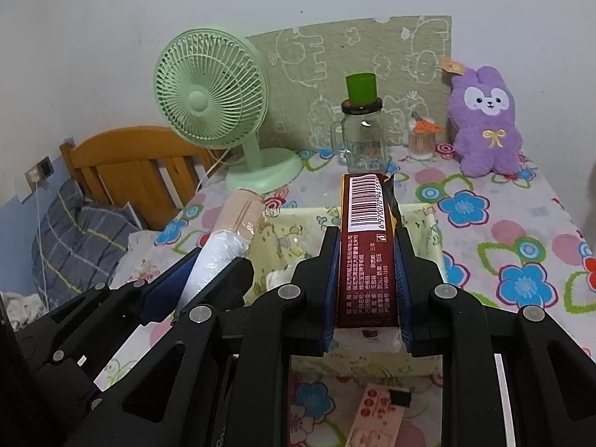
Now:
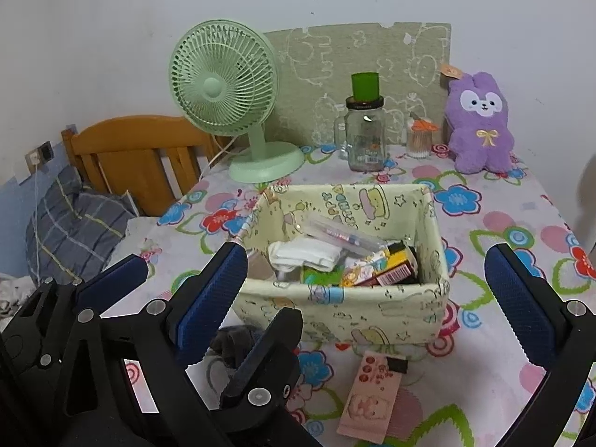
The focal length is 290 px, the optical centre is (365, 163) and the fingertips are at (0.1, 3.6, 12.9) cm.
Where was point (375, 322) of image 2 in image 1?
[375, 360]
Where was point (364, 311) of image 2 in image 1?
[363, 352]
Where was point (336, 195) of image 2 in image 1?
[331, 218]
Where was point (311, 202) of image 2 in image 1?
[306, 226]
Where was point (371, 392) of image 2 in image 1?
[373, 426]
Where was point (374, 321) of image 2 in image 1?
[374, 359]
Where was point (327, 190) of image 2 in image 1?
[321, 213]
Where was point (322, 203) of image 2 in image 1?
[317, 227]
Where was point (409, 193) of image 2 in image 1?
[411, 213]
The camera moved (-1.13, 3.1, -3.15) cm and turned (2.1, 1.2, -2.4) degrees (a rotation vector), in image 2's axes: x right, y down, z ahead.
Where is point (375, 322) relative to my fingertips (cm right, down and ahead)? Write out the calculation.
Same point in image 1: (375, 360)
Lens distortion: too large to triangulate
Estimated depth: about 22.0 cm
Right of the camera: about 0.9 cm
Down from the camera: about 13.5 cm
From the fingertips = (right, down, depth) - fingertips = (0.9, 13.5, 22.0) - (0.1, 3.6, 12.9) = (0.8, 9.9, 9.1) cm
If I closed now, would that point be between the fingertips? no
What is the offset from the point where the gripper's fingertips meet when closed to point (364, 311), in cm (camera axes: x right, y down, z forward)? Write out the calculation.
Same point in image 1: (363, 352)
Lens distortion: too large to triangulate
Estimated depth: about 21.3 cm
Right of the camera: about 0.0 cm
Down from the camera: about 12.0 cm
From the fingertips = (right, down, depth) - fingertips = (0.0, 12.0, 21.3) - (0.1, 3.6, 12.9) = (-0.1, 8.4, 8.4) cm
If I closed now, would that point be between the fingertips? no
